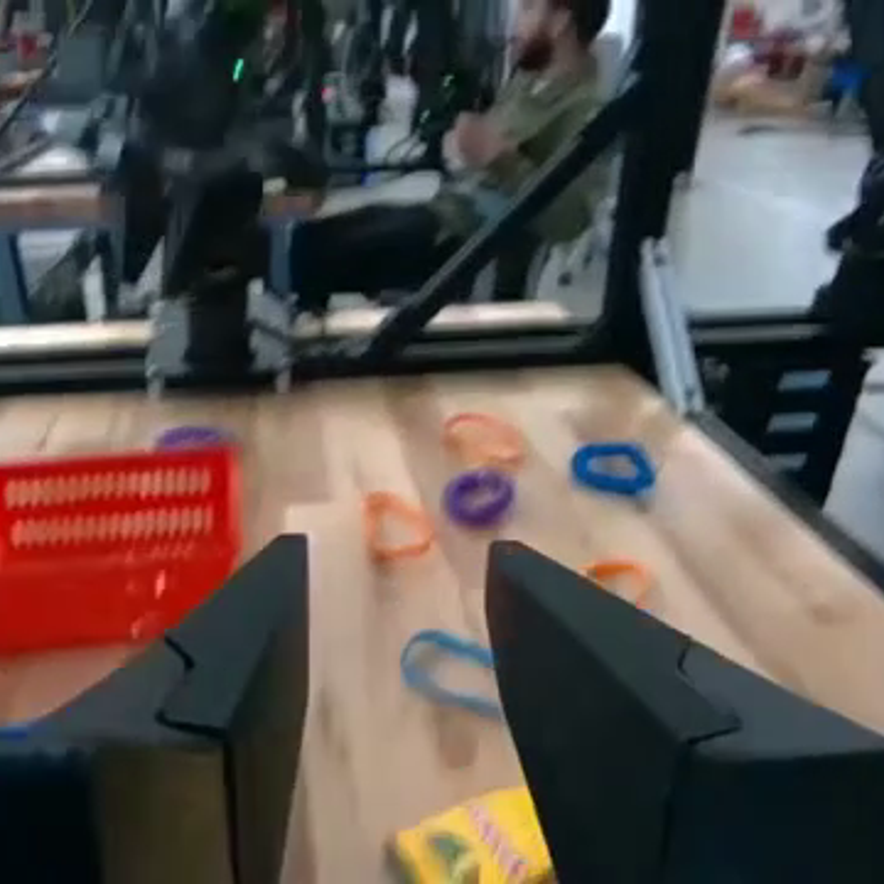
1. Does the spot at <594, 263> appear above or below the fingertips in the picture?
The spot at <594, 263> appears above the fingertips in the picture.
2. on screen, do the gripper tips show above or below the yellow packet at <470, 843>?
The gripper tips appear above the yellow packet at <470, 843> in the picture.
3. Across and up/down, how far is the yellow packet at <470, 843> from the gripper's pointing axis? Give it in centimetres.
Shift 4.1 cm to the right and 17.7 cm down.
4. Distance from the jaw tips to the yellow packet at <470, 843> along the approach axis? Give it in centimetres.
That'd be 12.4 cm.
